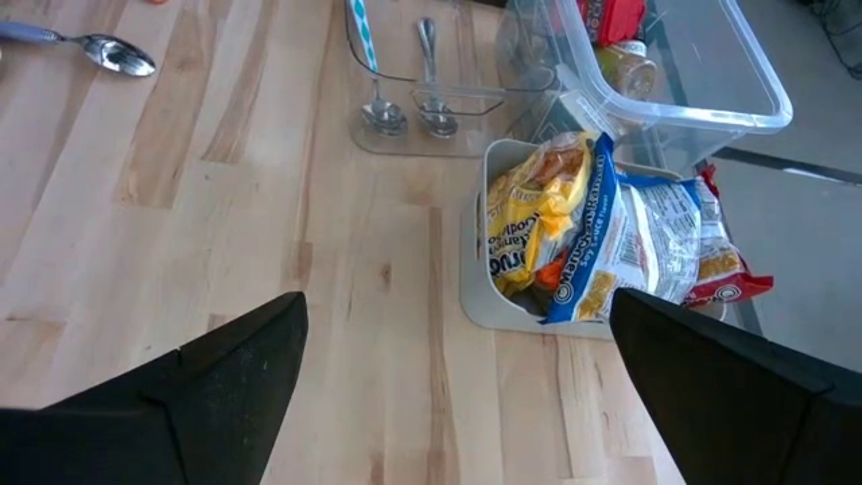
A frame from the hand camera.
<question>What lateral offset do the fingertips have to make up to be aligned with the tub located at column 474, row 288? Reply in plain English.</question>
<answer>0.025 m right.</answer>
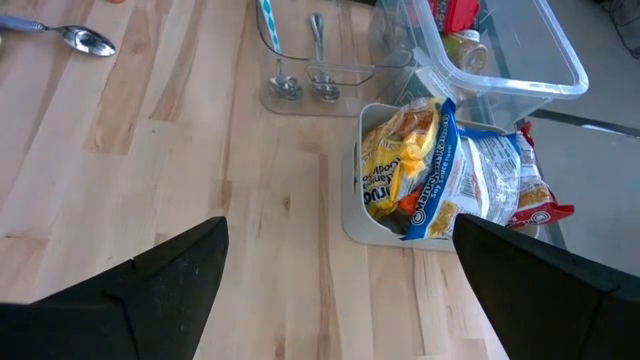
<question>What lateral offset do the fingertips have to make up to be aligned with the small grey bin located at column 352, row 216? Reply in plain English.</question>
<answer>0.025 m right.</answer>
